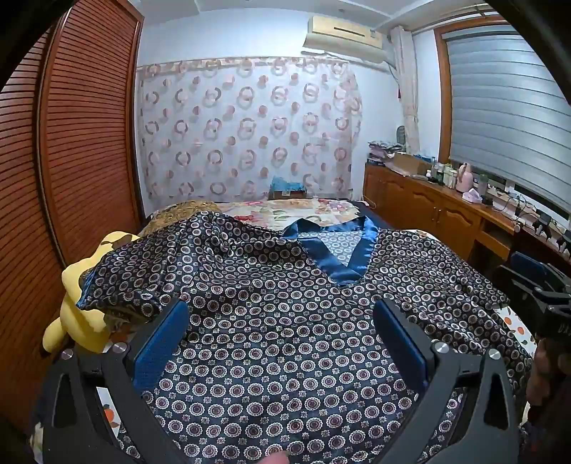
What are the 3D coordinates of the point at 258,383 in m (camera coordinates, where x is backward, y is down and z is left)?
(-0.181, 0.139, 0.021)

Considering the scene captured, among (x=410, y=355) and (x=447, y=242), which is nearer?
(x=410, y=355)

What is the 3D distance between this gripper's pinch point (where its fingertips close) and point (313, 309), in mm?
161

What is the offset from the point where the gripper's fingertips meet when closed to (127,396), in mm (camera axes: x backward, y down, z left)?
(92, 9, 43)

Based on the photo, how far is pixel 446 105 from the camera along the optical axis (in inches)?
48.35

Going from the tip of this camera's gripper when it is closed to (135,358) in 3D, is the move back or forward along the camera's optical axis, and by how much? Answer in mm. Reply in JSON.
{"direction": "back", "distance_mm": 74}

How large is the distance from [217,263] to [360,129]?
2.166 meters

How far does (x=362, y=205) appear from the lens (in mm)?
1530

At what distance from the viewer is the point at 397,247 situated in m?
0.416

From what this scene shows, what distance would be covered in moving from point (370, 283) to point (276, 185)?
1.810m

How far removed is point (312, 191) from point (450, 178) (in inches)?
51.91

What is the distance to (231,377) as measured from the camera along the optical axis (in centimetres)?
18.5

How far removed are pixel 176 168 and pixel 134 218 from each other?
96.7 centimetres

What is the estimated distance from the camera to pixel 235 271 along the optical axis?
0.337 meters

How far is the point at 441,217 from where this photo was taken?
1.197 metres

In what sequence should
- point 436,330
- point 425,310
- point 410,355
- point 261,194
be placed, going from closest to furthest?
1. point 410,355
2. point 436,330
3. point 425,310
4. point 261,194

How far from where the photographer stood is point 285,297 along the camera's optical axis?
0.962 feet

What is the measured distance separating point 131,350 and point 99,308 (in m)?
0.218

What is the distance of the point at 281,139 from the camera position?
191.0 centimetres

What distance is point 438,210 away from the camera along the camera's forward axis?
1.220m

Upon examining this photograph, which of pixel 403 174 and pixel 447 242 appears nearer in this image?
pixel 447 242

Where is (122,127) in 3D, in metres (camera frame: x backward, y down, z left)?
(-0.849, -0.605, 0.846)

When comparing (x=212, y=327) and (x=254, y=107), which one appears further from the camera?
(x=254, y=107)

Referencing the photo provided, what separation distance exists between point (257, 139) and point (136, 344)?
6.764ft

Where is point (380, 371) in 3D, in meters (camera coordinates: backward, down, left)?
(-0.184, 0.138, -0.106)

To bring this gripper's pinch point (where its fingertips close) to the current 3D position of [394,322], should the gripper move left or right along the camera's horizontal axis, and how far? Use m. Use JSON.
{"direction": "right", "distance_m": 0.051}

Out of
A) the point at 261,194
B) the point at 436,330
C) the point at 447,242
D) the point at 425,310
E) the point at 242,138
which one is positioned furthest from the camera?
the point at 261,194
